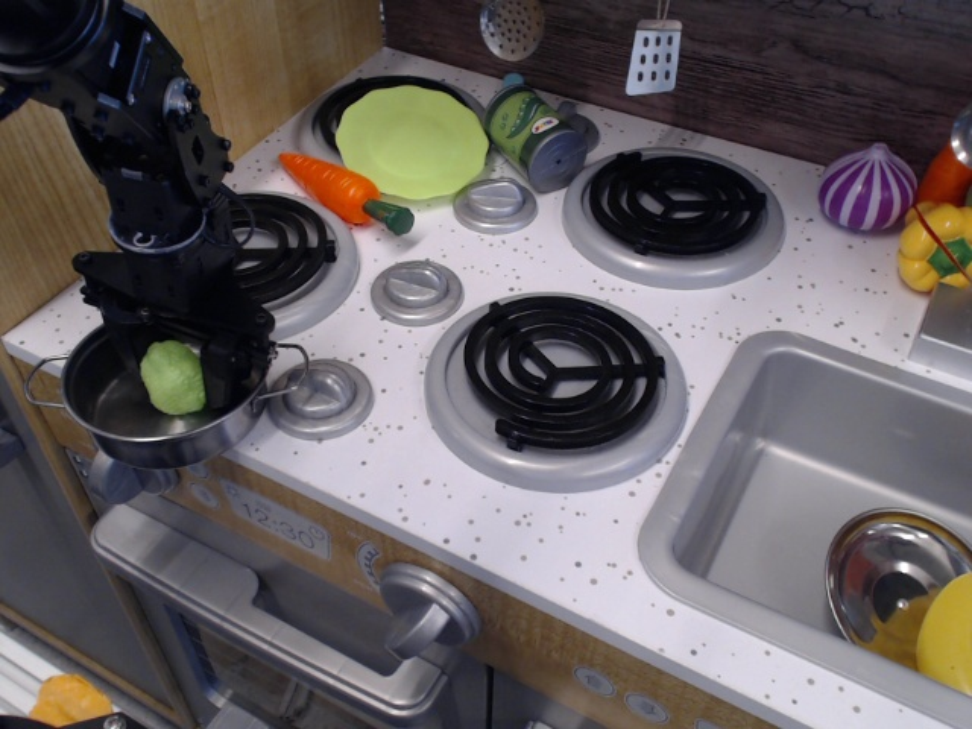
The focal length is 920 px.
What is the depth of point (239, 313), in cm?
42.6
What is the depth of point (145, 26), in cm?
31.6
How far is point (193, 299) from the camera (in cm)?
42.2
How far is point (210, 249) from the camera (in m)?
0.421
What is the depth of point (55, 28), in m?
0.260
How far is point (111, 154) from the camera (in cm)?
36.8
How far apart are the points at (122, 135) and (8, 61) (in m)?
0.078
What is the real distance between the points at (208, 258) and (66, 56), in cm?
15.5
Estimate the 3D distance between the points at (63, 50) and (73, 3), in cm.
1.4
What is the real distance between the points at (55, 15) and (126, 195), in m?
0.121
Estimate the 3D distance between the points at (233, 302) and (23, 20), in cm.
18.7
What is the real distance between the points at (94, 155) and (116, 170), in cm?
1.4
